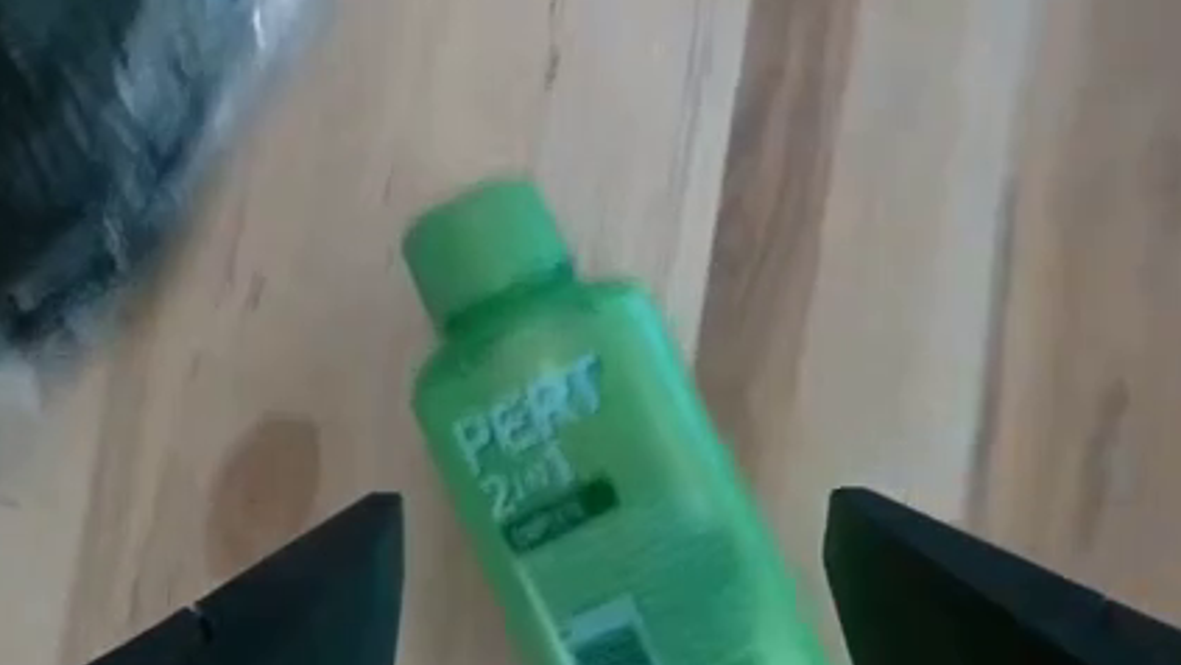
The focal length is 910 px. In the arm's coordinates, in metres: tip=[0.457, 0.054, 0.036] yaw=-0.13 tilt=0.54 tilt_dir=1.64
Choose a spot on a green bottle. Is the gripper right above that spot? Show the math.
Green bottle: pixel (612, 518)
Going straight down, the gripper lands at: (634, 518)
Error right in the picture ≈ -0.003 m
Error up in the picture ≈ 0.001 m
Picture right, in the arm's axes = (cos(yaw), sin(yaw)) = (cos(-0.13), sin(-0.13)) = (0.992, -0.130)
Picture up, in the arm's axes = (-sin(yaw), cos(yaw)) = (0.130, 0.992)
Move = error right × picture right + error up × picture up = -0.003 × (0.992, -0.130) + 0.001 × (0.130, 0.992) = (-0.003, 0.001) m
Goal = tip + move = (0.457, 0.054) + (-0.003, 0.001) = (0.454, 0.055) m
Length of the move = √((-0.003)² + 0.001²) = 0.003 m
Lined up (within 0.02 m)? 0.003 < 0.02, so yes
